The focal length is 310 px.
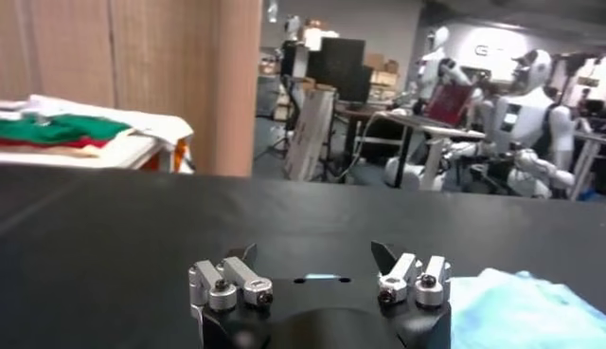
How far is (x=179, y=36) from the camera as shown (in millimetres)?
1574

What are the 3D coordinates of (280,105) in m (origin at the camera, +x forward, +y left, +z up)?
(5.302, 0.387, 1.189)

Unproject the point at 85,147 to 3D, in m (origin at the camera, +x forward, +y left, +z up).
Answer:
(0.582, 0.411, 0.053)

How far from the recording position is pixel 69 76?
1549 mm

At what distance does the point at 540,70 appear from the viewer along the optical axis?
1697mm

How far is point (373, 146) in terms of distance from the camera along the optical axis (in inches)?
158.25

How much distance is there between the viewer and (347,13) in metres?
6.072

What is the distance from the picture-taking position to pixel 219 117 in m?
1.784

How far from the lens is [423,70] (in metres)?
2.795

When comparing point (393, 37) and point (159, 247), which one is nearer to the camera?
point (159, 247)

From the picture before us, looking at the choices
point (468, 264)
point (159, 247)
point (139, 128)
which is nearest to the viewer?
point (159, 247)

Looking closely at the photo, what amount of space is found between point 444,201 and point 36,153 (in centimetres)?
76.2

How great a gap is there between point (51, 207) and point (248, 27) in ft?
3.792

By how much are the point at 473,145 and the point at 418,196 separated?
1.778m

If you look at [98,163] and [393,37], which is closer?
[98,163]

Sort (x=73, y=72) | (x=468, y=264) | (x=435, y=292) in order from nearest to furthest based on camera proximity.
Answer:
(x=435, y=292), (x=468, y=264), (x=73, y=72)

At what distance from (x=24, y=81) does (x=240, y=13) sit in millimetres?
1197

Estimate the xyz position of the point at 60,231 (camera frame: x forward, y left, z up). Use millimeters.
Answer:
(354, 280, -64)

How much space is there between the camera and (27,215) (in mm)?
377

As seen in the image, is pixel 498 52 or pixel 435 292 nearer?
pixel 435 292

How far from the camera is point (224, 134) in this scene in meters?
1.709

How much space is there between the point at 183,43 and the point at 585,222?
5.640ft

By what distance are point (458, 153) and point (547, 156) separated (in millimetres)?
464
